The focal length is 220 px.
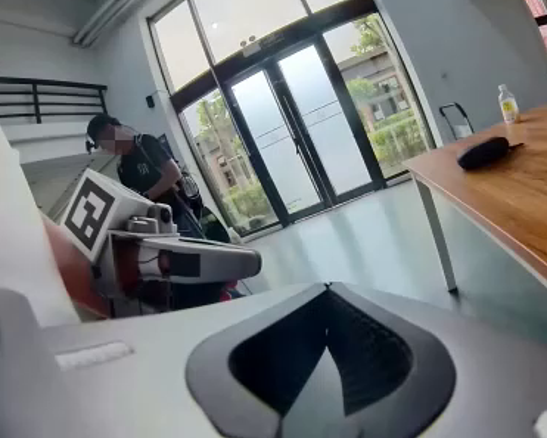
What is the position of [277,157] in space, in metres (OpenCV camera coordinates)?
(0.047, -0.916, 3.278)

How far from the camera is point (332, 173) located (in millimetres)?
3146

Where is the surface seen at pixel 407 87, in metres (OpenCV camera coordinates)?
(1.854, -1.841, 2.429)

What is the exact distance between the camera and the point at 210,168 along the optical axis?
365.6 centimetres

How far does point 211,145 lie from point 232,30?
6.053 ft

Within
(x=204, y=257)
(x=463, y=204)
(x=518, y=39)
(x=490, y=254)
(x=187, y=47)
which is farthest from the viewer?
(x=187, y=47)

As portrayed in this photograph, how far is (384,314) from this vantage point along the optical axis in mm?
75

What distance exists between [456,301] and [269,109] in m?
3.16

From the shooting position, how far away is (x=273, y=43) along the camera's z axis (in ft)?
8.77

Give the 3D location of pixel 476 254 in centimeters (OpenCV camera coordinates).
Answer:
(125.8, 29.0, 107.2)

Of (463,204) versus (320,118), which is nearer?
(463,204)

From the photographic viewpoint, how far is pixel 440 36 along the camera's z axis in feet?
5.70

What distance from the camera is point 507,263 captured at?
856mm

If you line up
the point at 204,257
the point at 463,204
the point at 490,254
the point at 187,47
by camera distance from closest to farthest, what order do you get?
the point at 204,257, the point at 463,204, the point at 490,254, the point at 187,47

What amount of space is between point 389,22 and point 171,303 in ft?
11.57

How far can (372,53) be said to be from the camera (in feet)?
7.91

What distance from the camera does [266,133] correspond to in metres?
3.21

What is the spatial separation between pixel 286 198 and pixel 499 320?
3.00m

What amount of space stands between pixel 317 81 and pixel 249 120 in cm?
116.4

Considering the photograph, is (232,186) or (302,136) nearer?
(302,136)

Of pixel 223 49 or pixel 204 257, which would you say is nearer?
pixel 204 257

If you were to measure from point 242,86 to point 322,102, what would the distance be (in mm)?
1242

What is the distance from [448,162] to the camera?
1.893 ft
